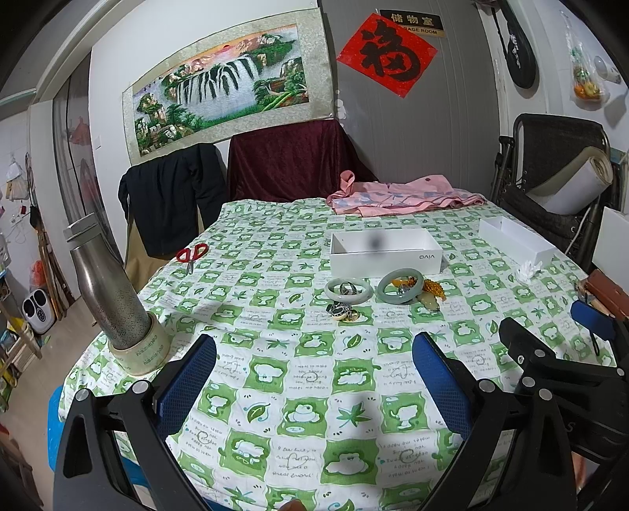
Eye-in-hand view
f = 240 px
> What's the distance to the spot at pixel (323, 171) from the camera position, in m? Just the number.
0.787
> What's the distance to the spot at pixel (340, 133) from the camera position, in m? Just the number.
0.739
> What's the distance to the spot at pixel (390, 105) from the camera position, in m? Just the number.
0.806
